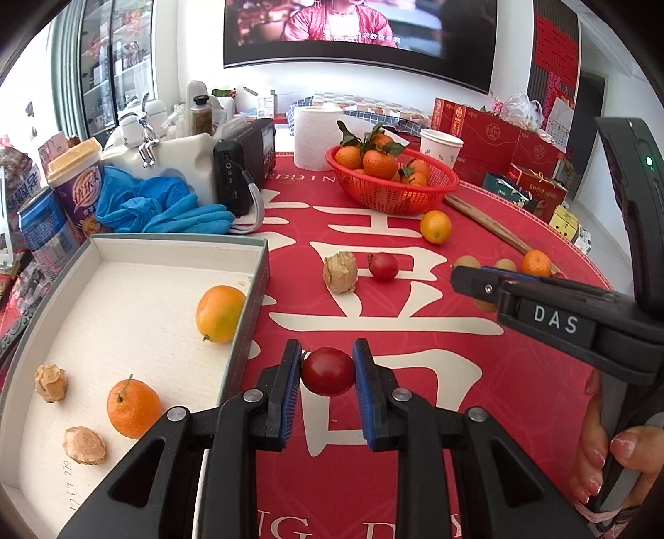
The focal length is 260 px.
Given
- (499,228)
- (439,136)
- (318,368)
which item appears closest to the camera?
(318,368)

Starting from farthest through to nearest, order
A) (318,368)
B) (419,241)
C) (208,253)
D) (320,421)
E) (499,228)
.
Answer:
(499,228), (419,241), (208,253), (320,421), (318,368)

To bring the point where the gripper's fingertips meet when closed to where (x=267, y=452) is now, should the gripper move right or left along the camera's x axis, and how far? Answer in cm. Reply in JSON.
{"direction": "left", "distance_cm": 3.1}

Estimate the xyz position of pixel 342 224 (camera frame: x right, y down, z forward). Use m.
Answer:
(0.018, -0.061, 0.260)

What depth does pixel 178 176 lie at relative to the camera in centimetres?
22.1

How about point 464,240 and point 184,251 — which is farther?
point 464,240

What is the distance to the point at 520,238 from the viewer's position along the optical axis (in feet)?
0.912

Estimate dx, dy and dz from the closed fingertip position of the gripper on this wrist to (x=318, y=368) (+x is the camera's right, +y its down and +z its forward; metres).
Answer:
(-0.003, 0.001, -0.028)

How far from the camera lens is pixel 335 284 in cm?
18.4

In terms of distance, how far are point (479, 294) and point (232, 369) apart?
0.467 ft

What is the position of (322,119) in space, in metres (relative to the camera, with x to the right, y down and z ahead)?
(-0.004, -0.236, 0.312)

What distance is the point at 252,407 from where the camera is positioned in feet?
0.238

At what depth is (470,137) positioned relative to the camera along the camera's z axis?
40.16 inches

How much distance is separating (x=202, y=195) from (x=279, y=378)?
0.753 feet

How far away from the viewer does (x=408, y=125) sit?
1.237 meters

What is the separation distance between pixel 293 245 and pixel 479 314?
0.576 feet

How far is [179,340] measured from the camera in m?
0.152

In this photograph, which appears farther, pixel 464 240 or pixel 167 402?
pixel 464 240

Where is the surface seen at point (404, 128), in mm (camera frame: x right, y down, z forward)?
(465, -912, 1248)

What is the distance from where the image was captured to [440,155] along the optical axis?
0.319 m

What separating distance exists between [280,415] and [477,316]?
0.177 metres

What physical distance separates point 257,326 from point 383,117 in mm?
1483

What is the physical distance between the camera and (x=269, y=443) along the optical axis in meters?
0.065

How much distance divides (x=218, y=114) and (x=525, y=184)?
1.494m

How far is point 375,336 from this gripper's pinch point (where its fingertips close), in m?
0.050

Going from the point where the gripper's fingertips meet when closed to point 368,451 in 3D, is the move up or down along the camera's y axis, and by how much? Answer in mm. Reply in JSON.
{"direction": "down", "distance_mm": 56}
